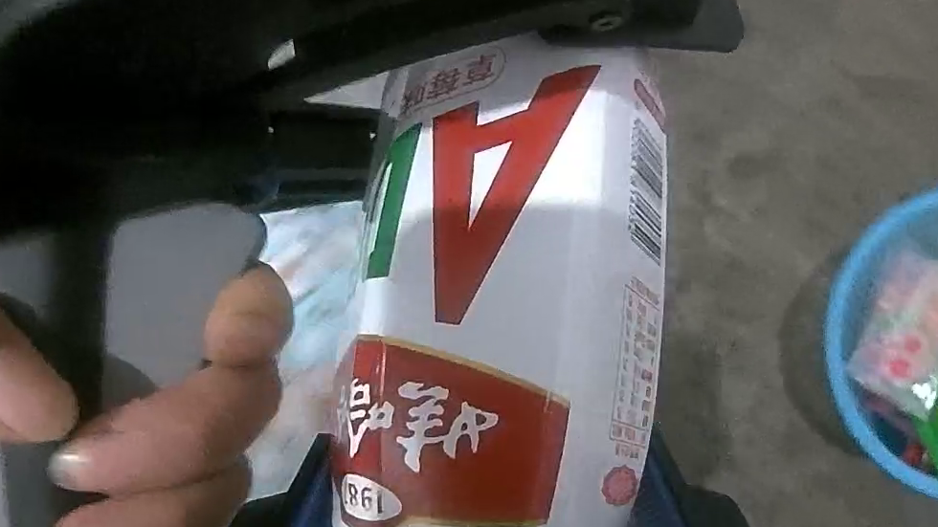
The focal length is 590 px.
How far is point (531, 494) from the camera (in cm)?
8.3
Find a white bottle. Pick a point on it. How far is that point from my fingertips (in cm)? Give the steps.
Where the fingertips would meet: at (491, 465), depth ≈ 12.9 cm
White bottle: at (501, 360), depth ≈ 8.7 cm
Ahead = object depth - fingertip depth = 8.7 - 12.9 = -4.2 cm
Right of the fingertips ≈ 0.1 cm
Down from the fingertips ≈ -2.8 cm
Straight-line distance = √(ahead² + right² + down²) = √((-4.2)² + 0.1² + (-2.8)²) = 5.0 cm
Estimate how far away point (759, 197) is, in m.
0.68
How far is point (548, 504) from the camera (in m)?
0.08
